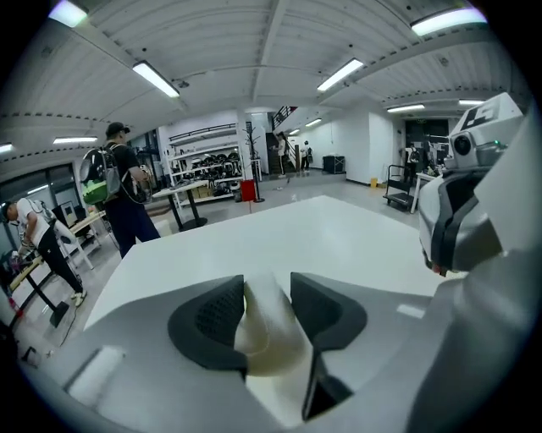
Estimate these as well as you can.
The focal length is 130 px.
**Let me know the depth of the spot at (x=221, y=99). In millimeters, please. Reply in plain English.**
Along the camera's viewing axis, the spot at (x=221, y=99) is 2681 mm out.

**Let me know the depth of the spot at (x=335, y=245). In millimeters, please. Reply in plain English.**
Along the camera's viewing axis, the spot at (x=335, y=245) is 304 mm out.

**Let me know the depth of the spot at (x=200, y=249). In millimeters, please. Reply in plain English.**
Along the camera's viewing axis, the spot at (x=200, y=249) is 335 mm out.

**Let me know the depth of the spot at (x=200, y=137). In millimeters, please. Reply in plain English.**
Along the camera's viewing axis, the spot at (x=200, y=137) is 2716 mm out.

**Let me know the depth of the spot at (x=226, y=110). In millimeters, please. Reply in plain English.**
Along the camera's viewing axis, the spot at (x=226, y=110) is 2974 mm out.

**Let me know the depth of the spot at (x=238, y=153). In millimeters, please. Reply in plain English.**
Along the camera's viewing axis, the spot at (x=238, y=153) is 2999 mm out.

